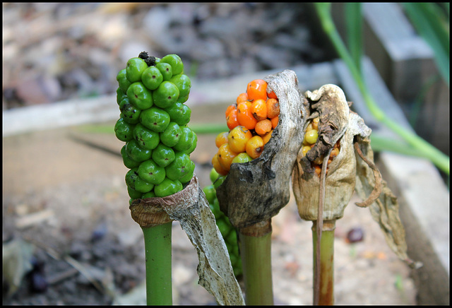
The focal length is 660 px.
Measure the width of the arum maculatum located at (339, 182) from the image. [cm] A rough figure will do.
=> 4 cm
Camera-wise, the green berry cluster located at (155, 125) or the arum maculatum located at (339, 182), which is closer?
=> the green berry cluster
Could you tell me the width of the green berry cluster located at (155, 125), in cm? A rough figure will do.
=> 3 cm
Estimate the physical length of the dried papery sheath located at (273, 163) from the picture. [cm] A rough figure will do.
=> 6 cm
Depth reading at the dried papery sheath located at (273, 163), in cm? A rough figure will do.
=> 25 cm
If you measured straight from the orange berry cluster located at (246, 126) to the arum maculatum located at (339, 182) with a ruler, what would you get, in cm? A rough figure will do.
=> 4 cm
I'm curious how long the green berry cluster located at (155, 125) is. [cm] A rough figure will do.
=> 5 cm
